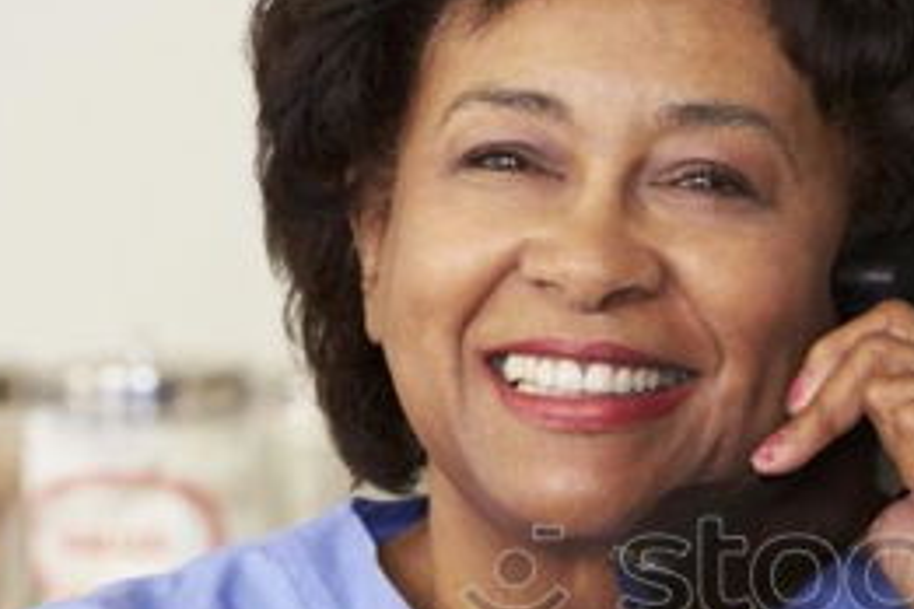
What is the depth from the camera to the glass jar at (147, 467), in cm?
272.3
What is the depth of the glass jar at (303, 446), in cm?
281.4
